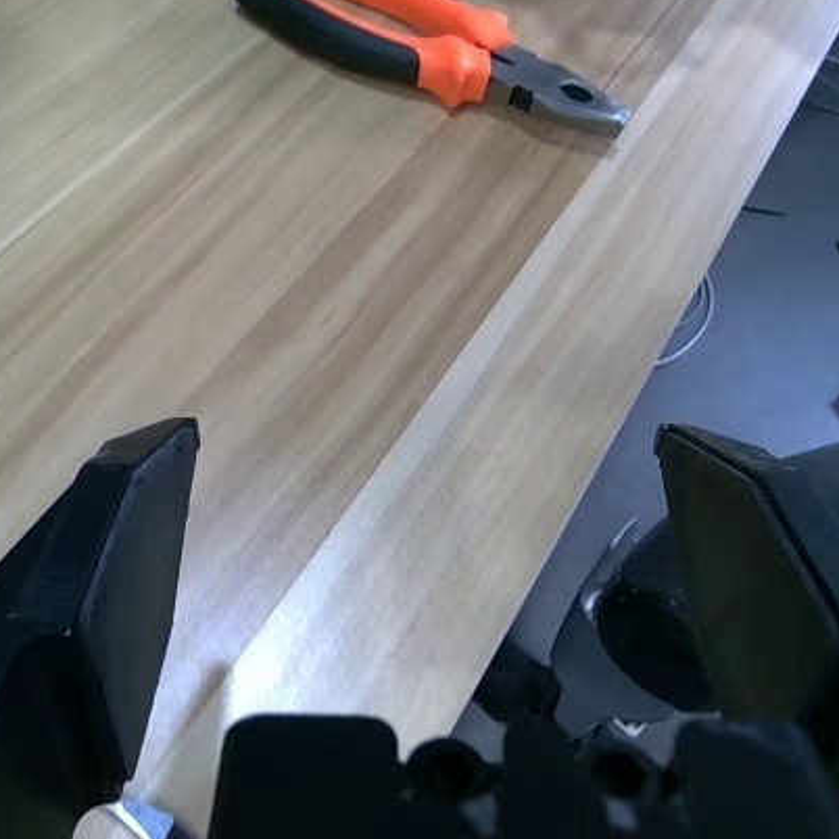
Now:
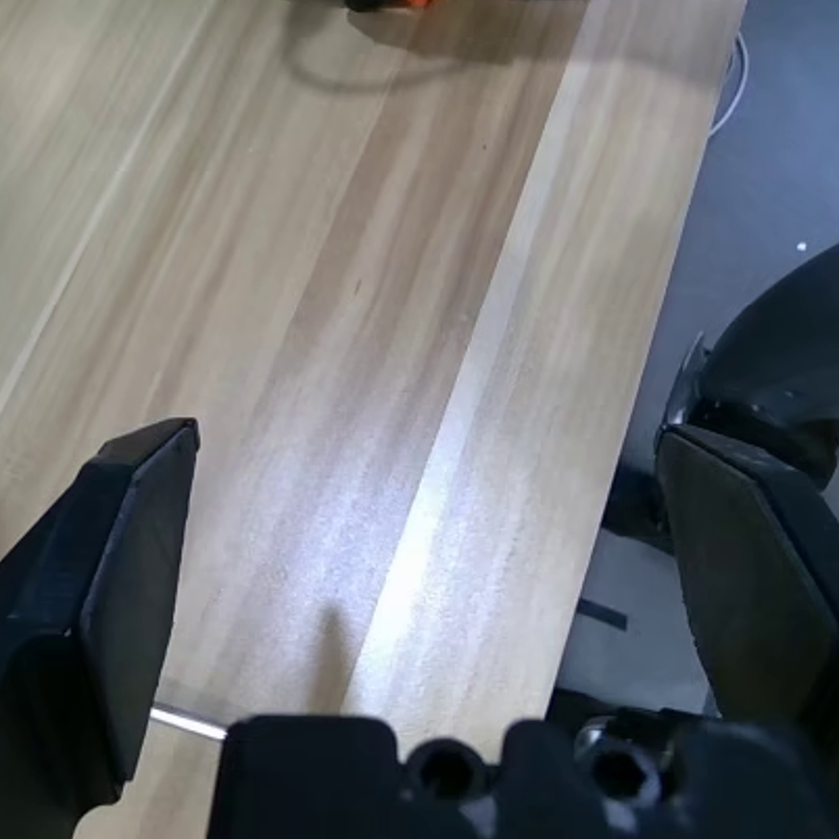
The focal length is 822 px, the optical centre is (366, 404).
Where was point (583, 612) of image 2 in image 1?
hidden
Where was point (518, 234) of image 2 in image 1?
[497, 321]
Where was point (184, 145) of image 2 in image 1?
[195, 144]
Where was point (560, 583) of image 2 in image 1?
[454, 675]
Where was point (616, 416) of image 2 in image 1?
[552, 519]
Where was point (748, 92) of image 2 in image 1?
[707, 334]
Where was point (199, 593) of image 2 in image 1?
hidden
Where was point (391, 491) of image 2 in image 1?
[299, 528]
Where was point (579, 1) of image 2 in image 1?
[603, 142]
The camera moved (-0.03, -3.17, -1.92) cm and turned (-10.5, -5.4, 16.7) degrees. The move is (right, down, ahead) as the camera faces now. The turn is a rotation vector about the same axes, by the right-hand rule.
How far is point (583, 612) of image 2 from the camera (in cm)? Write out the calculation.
Same point in image 1: hidden, so can't triangulate
Depth ≈ 78.6 cm
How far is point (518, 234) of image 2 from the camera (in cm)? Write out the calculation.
Same point in image 1: (497, 321)
Lens distortion: small
Corrected for the turn = (497, 321) rotated by (10.5, 5.4, -16.7) degrees = (530, 115)
Disparity in y = 115 - 234 = -119 px
Pixels from centre = 115 - 404 = -289 px
Depth = (focal length * move down - pixels from centre * move ahead) / disparity = (822 * (-3.17) - (-289) * (-1.92)) / (-119) = (-2605.74 - 554.88) / (-119) = -3160.62 / (-119) = 26.6 cm
